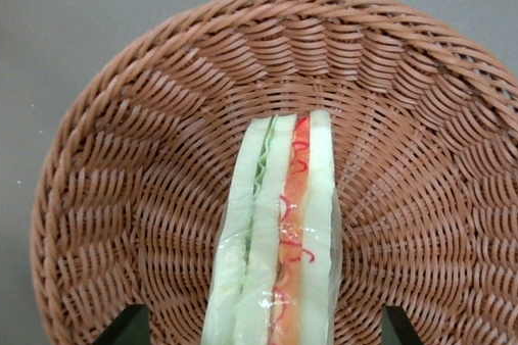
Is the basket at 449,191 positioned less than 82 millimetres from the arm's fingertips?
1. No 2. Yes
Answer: 1
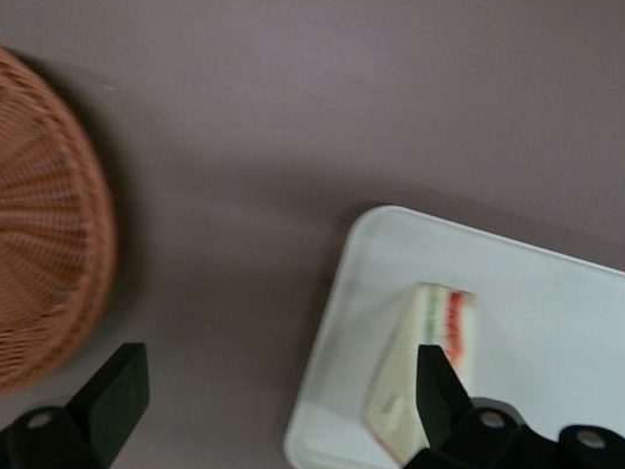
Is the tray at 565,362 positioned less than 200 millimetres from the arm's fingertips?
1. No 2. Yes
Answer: 1
